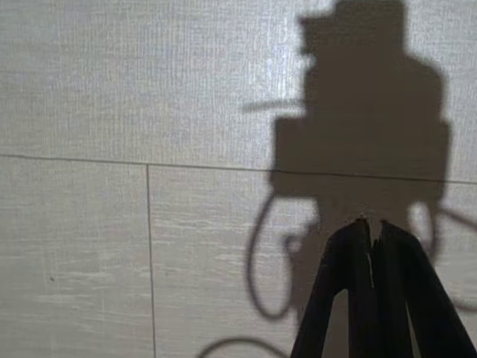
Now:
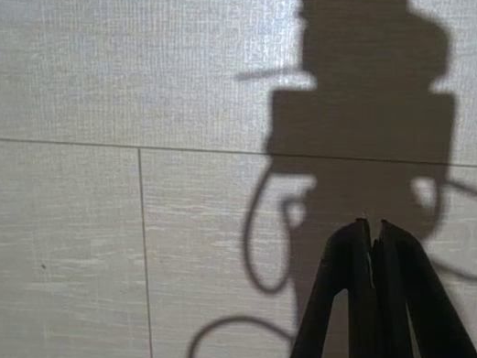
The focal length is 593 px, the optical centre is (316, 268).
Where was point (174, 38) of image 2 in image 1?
[182, 62]
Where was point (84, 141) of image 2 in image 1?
[95, 158]
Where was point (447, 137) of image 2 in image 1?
[442, 158]
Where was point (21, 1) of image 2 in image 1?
[39, 26]
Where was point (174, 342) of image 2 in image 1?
[177, 354]
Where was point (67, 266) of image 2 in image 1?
[75, 279]
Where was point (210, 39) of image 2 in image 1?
[216, 63]
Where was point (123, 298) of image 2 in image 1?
[128, 310]
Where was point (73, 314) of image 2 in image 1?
[80, 326]
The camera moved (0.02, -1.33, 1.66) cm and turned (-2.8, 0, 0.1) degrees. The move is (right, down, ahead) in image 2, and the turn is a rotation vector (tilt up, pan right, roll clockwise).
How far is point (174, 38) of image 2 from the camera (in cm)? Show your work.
Same point in image 1: (182, 62)
Lens distortion: small
Without the rotation = (182, 62) rotated by (2.8, 0, -0.1) degrees = (179, 29)
Parallax in y = 29 - 38 = -9 px, too small to triangulate
Depth: about 40.2 cm
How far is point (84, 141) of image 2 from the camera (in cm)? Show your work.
Same point in image 1: (95, 158)
Lens distortion: small
Without the rotation = (95, 158) rotated by (2.8, 0, -0.1) degrees = (92, 128)
Parallax in y = 128 - 141 = -13 px
Pixels from centre = 128 - 268 = -140 px
Depth = (focal length * move down - pixels from centre * move ahead) / parallax = (593 * (-1.33) - (-140) * 1.66) / (-13) = (-788.69 - (-232.4)) / (-13) = -556.29 / (-13) = 42.8 cm
